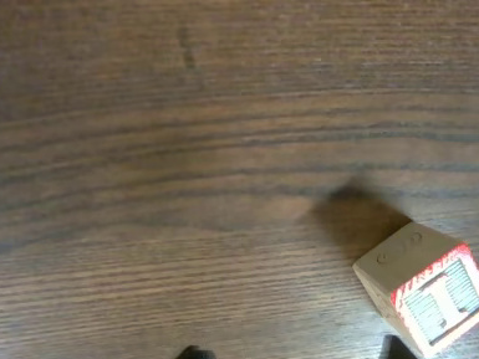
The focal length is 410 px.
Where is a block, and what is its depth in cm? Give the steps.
Position in the image: (418, 272)
Edges: (392, 234), (463, 334)
Apparent size = sqrt((463 - 392)**2 + (334 - 234)**2) = 123 px
Real size ~ 4.1 cm
Distance from the camera = focal length * real size / apparent size = 410 * 4.1 / 123 = 13.7 cm
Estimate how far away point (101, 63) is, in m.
0.121
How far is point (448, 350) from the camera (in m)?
0.173
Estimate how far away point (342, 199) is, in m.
0.147
